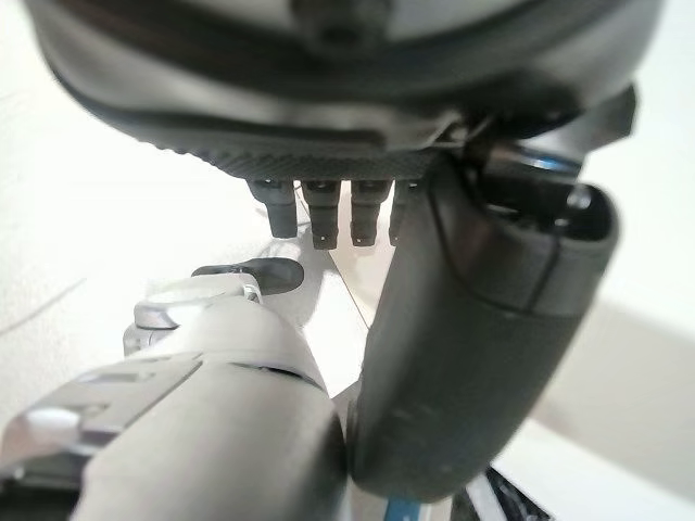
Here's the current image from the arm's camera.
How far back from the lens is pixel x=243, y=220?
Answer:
Close to 626mm.
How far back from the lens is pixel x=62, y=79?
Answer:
Close to 52mm.
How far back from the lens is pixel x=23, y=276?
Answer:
Close to 541mm.
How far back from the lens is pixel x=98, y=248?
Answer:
Close to 569mm.
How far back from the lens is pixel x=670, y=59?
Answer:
Close to 98mm.
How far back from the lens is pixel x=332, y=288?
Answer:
Close to 711mm.
